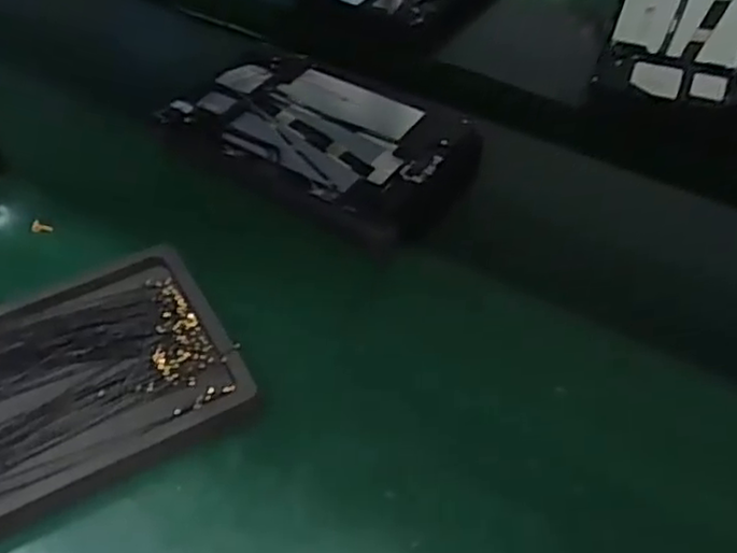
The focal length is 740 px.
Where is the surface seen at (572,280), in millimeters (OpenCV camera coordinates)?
(196, 4, 719)

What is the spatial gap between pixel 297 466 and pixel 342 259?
0.174m

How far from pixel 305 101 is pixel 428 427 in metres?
0.342

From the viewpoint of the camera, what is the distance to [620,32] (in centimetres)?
73.1

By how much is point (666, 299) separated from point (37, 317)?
19.98 inches

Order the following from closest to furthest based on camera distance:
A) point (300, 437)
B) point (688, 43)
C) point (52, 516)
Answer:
point (52, 516) → point (300, 437) → point (688, 43)

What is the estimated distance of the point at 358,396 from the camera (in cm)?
48.3

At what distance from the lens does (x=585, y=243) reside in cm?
72.8

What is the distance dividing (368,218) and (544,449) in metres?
0.224

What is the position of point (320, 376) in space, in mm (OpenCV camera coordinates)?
(-33, 67, 491)

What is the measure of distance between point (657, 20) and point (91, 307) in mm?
582

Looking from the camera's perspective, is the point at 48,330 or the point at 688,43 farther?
the point at 688,43

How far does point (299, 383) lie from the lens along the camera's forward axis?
1.593 feet

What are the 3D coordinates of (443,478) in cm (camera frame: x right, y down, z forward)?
(4.5, 12.2, 44.3)

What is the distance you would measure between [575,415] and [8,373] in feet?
1.191

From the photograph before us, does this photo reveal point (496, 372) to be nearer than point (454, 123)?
Yes

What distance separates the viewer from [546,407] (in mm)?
476

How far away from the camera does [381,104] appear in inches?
26.53

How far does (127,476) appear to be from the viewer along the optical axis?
0.427 m

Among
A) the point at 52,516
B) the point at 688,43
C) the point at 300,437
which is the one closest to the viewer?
the point at 52,516

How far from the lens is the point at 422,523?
1.385 ft

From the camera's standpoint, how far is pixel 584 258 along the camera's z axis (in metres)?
0.721

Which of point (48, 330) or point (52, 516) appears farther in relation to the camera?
point (48, 330)
